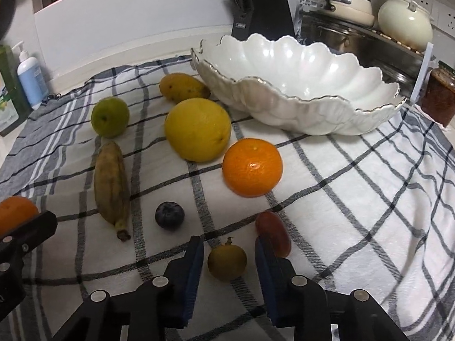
Query: From the camera's view, the banana is not on which side of the lemon: left or right?
Result: Right.
Query: If you packed items into a bag while scanning the picture left to right, would the mango go in after the green apple?
Result: Yes.
Query: Assuming the lens faces north, is the small brownish-yellow fruit at 227,262 west or east of the banana?
Result: East.
Query: Suppose an object were set at the exact midpoint of the green apple and the mango. Would it show up right of the green apple in the image?
Result: Yes.
